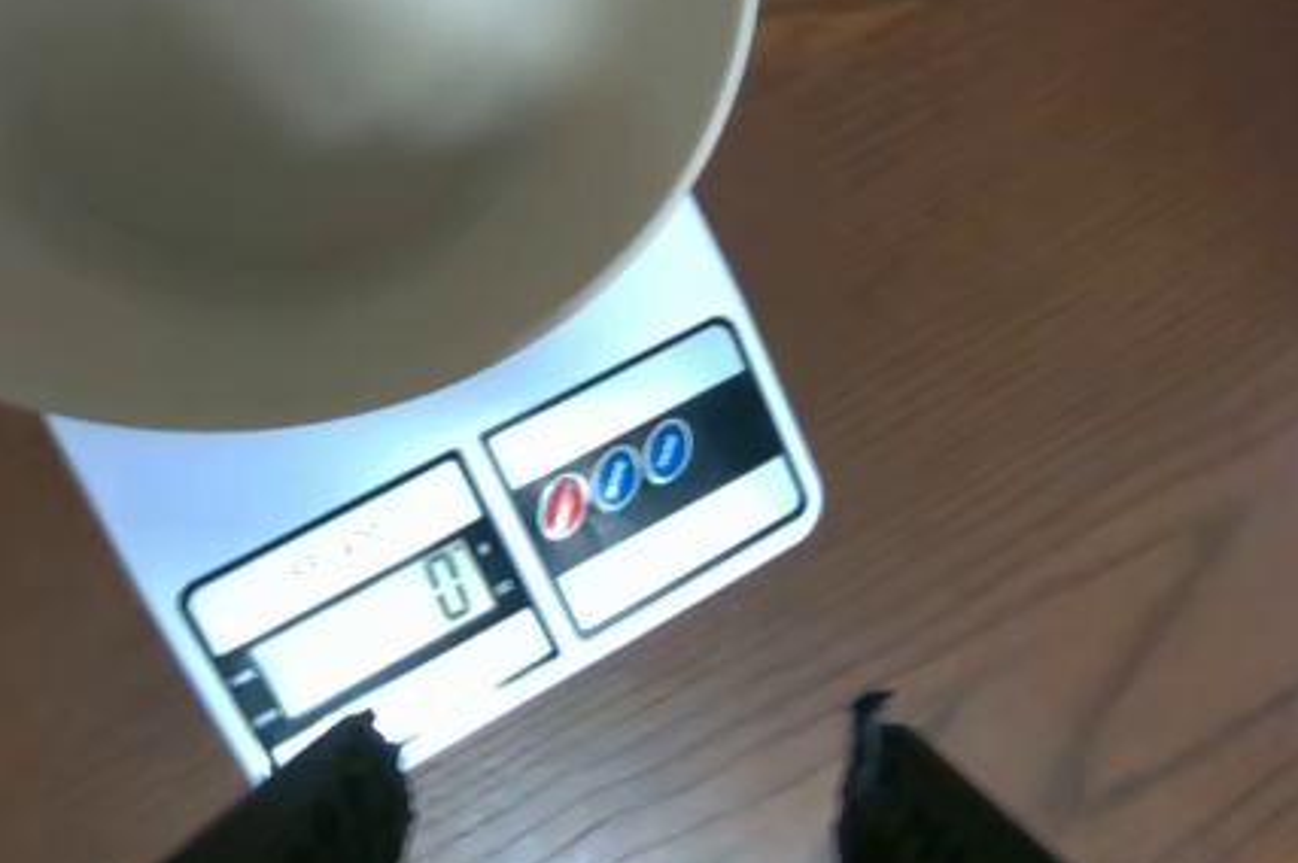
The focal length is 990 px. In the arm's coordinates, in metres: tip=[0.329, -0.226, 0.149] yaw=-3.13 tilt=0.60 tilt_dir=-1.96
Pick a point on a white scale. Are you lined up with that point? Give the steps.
White scale: at (396, 560)
Spot straight below the gripper: (470, 626)
Offset right in the image: about -0.017 m
Offset up in the image: about 0.016 m
Image right, in the arm's axes = (cos(yaw), sin(yaw)) = (cos(-3.13), sin(-3.13)) = (-1.000, -0.012)
Image up, in the arm's axes = (-sin(yaw), cos(yaw)) = (0.012, -1.000)
Move = offset right * image right + offset up * image up = -0.017 * (-1.000, -0.012) + 0.016 * (0.012, -1.000) = (0.017, -0.016) m
Goal = tip + move = (0.329, -0.226) + (0.017, -0.016) = (0.346, -0.242) m
Length of the move = sqrt(0.017^2 + (-0.016)^2) = 0.023 m
Lined up (within 0.02 m)? 0.023 >= 0.02, so no
